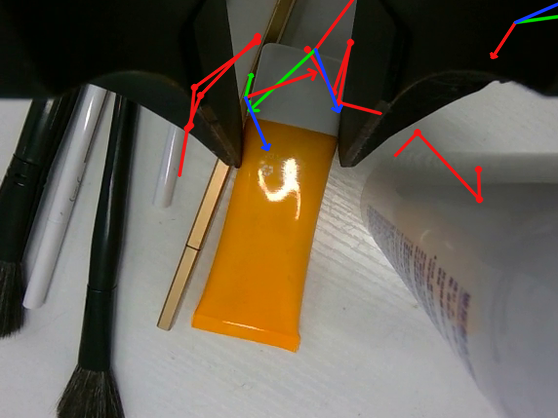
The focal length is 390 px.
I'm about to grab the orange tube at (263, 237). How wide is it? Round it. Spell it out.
three centimetres
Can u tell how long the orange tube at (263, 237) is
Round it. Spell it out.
eleven centimetres
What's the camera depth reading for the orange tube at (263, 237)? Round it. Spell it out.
fourteen centimetres
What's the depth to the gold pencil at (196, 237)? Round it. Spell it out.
sixteen centimetres
